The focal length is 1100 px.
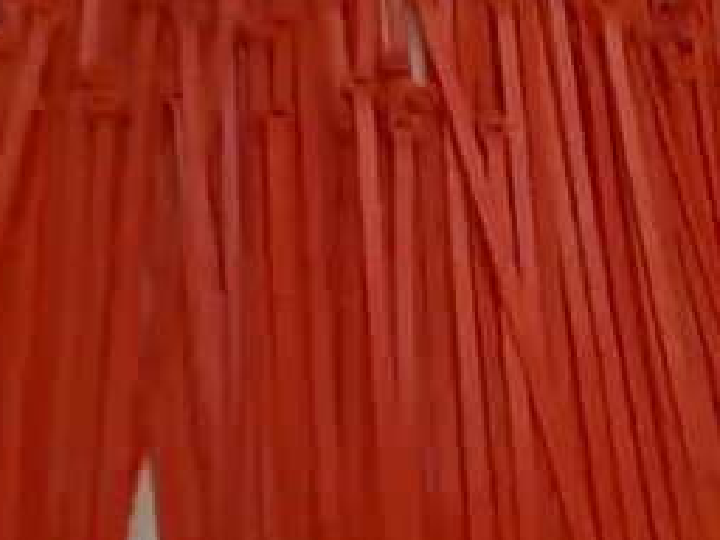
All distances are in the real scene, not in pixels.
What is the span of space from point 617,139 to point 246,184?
0.384ft

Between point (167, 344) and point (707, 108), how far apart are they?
0.187 m

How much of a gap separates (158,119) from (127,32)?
0.034m

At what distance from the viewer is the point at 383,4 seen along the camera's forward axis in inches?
14.61

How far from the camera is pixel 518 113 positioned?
34.6 cm

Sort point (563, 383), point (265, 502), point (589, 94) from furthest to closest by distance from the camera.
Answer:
point (589, 94)
point (563, 383)
point (265, 502)

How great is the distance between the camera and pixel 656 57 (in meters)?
0.366

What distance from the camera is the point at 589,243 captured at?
326mm

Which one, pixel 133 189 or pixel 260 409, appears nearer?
pixel 260 409

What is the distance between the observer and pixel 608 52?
362 mm

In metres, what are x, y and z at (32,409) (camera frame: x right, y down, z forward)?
(-0.084, 0.036, 0.280)

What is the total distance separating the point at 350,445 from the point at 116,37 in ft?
0.492

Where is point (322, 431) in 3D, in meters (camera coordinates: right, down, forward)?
(-0.010, 0.042, 0.285)

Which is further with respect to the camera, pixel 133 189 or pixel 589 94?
pixel 589 94

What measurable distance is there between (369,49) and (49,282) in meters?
0.126

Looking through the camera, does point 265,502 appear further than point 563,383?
No

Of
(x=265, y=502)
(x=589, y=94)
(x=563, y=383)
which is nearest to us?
(x=265, y=502)

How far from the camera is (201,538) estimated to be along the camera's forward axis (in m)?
0.270

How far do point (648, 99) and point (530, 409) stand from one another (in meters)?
0.120

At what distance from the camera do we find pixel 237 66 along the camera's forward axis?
13.72 inches

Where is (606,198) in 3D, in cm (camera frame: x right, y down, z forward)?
(7.5, -2.1, 33.5)

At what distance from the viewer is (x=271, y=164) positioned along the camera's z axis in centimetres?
32.5

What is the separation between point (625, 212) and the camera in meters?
0.336
